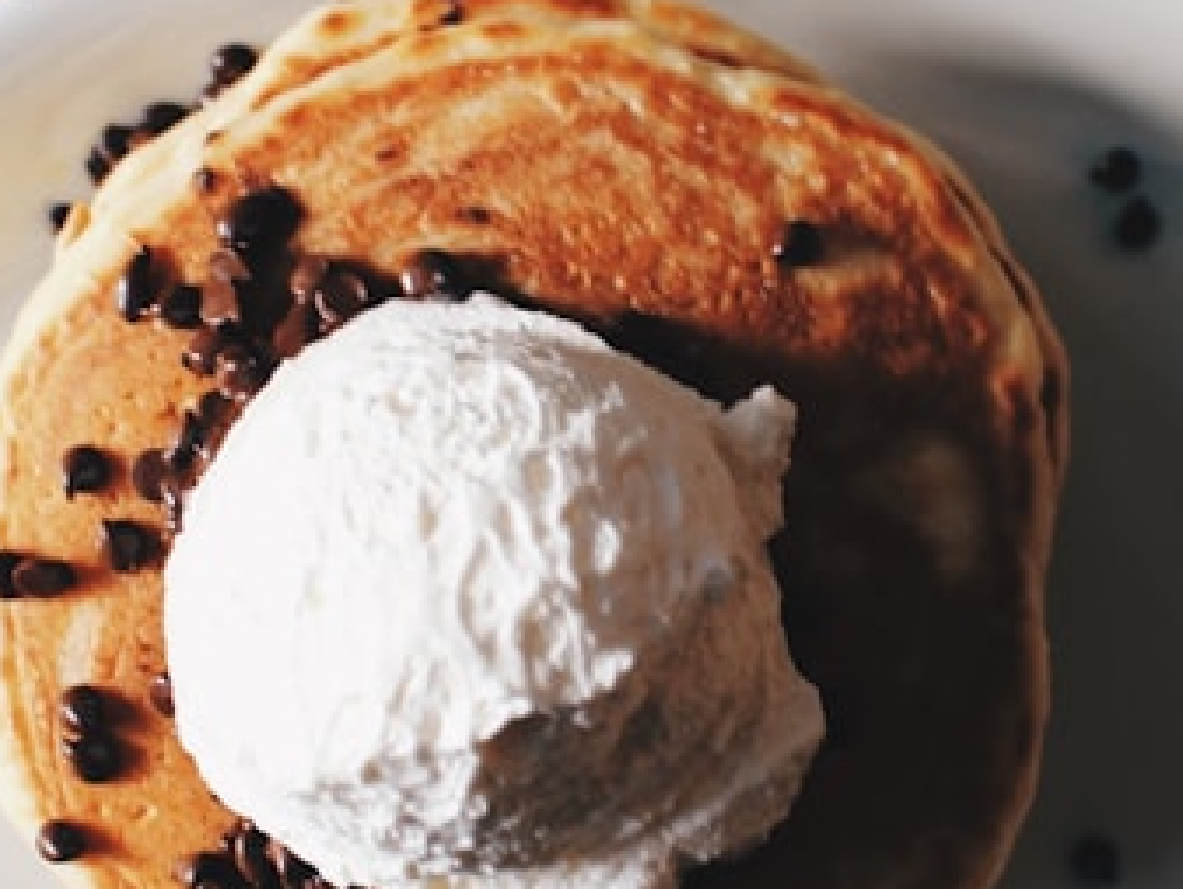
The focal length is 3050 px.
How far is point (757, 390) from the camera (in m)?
0.415
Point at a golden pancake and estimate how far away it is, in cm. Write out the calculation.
Pixel: (649, 264)
Edge pixels: (40, 852), (974, 201)
Apparent size = sqrt((974 - 40)^2 + (852 - 201)^2) = 1138 px
True size: about 15.8 cm
Distance from the camera = focal length * true size / apparent size = 3050 * 15.8 / 1138 = 42.3 cm
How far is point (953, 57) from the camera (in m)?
0.458
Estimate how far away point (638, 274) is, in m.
0.418
